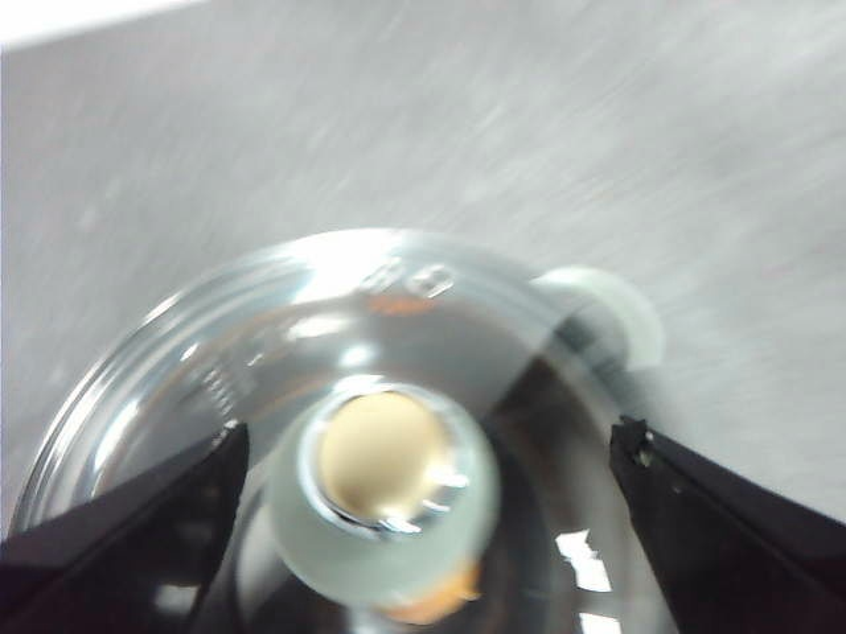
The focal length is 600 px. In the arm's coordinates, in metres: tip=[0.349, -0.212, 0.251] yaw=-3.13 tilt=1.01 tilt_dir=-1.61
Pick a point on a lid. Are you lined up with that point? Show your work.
Lid: pixel (331, 337)
Going straight down, the gripper lands at: (418, 516)
Error right in the picture ≈ -0.040 m
Error up in the picture ≈ 0.112 m
Picture right, in the arm's axes = (cos(yaw), sin(yaw)) = (cos(-3.13), sin(-3.13)) = (-1.000, -0.012)
Picture up, in the arm's axes = (-sin(yaw), cos(yaw)) = (0.012, -1.000)
Move = error right × picture right + error up × picture up = -0.040 × (-1.000, -0.012) + 0.112 × (0.012, -1.000) = (0.041, -0.112) m
Goal = tip + move = (0.349, -0.212) + (0.041, -0.112) = (0.390, -0.324) m
Distance to move = √(0.041² + (-0.112)²) = 0.119 m
Lined up (within 0.02 m)? 0.119 ≥ 0.02, so no
